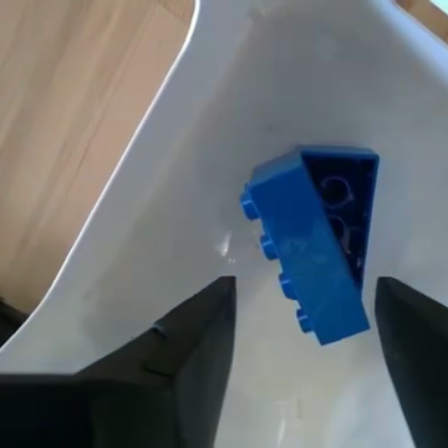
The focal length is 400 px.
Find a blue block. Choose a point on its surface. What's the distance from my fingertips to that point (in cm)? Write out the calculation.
Where the fingertips would meet: at (312, 298), depth: about 11.0 cm
Blue block: at (310, 191), depth: about 12.7 cm
Forward = object depth - fingertip depth = 12.7 - 11.0 = 1.7 cm
Right of the fingertips: about 0.1 cm
Down from the fingertips: about -3.1 cm
Total distance = sqrt(forward^2 + right^2 + down^2) = sqrt(1.7^2 + 0.1^2 + (-3.1)^2) = 3.5 cm
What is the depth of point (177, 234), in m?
0.20
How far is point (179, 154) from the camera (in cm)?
18.3
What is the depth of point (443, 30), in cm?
16.2
